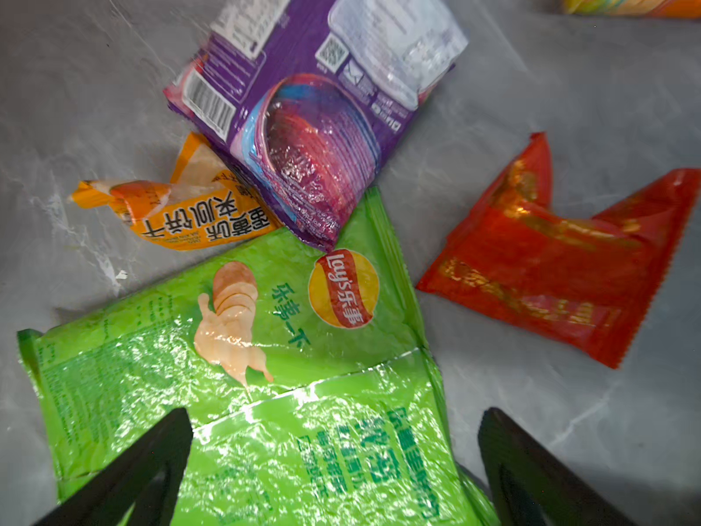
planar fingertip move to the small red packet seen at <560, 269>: right 95mm / up 28mm
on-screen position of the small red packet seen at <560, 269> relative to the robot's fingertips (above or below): above
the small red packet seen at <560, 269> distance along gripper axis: 44mm
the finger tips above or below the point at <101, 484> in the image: above
